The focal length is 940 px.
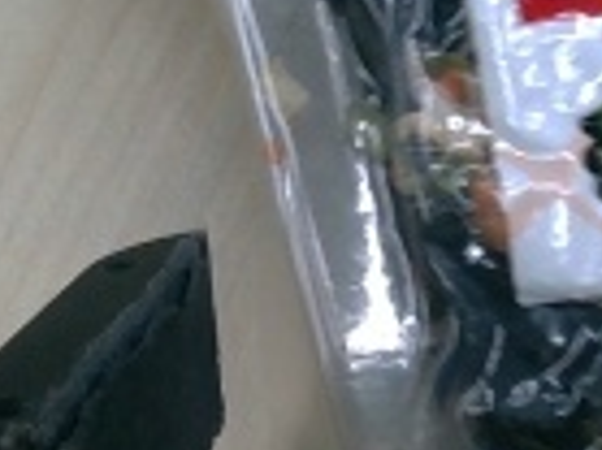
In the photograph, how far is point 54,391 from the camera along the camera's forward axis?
2.77 inches

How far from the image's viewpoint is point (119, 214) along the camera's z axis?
147mm

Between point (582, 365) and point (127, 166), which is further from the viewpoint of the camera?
point (127, 166)

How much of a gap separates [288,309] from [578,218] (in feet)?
0.155

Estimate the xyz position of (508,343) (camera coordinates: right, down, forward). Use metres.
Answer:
(0.026, 0.015, 0.114)

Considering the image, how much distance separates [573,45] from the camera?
11.2cm

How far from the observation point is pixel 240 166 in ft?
0.494

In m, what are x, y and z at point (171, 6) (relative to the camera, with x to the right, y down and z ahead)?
(-0.021, -0.036, 0.163)

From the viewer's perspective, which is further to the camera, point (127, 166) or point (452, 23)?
point (127, 166)

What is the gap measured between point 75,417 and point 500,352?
0.059 meters

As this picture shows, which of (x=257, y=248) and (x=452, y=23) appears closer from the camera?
(x=452, y=23)

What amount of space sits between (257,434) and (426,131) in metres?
0.049

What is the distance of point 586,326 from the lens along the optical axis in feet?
0.369

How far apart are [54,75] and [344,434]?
7.5 cm

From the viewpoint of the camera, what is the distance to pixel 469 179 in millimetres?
113

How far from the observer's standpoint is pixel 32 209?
0.484 ft

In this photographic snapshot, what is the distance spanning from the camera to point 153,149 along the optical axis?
0.152 meters

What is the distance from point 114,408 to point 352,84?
0.184 ft

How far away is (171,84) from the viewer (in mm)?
157

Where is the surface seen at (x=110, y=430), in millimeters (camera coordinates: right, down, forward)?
(-14, 16, 75)
